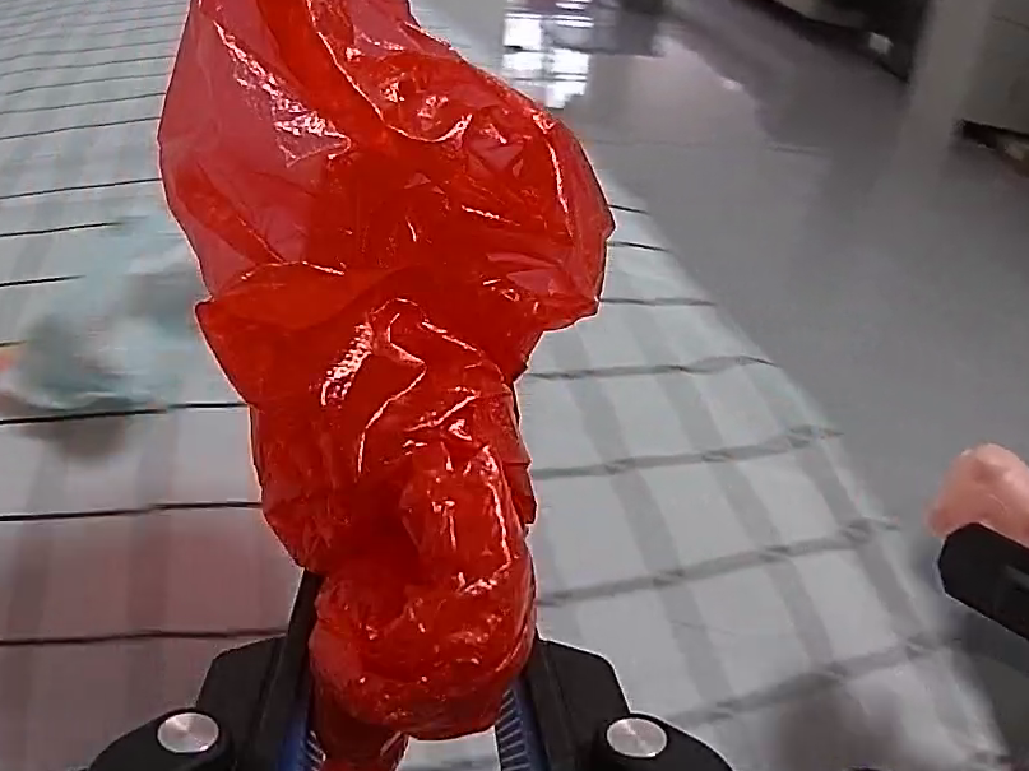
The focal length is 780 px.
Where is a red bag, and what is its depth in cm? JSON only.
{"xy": [393, 224], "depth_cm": 9.3}
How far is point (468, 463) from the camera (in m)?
0.087
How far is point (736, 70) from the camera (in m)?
3.032
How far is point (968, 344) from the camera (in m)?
1.618
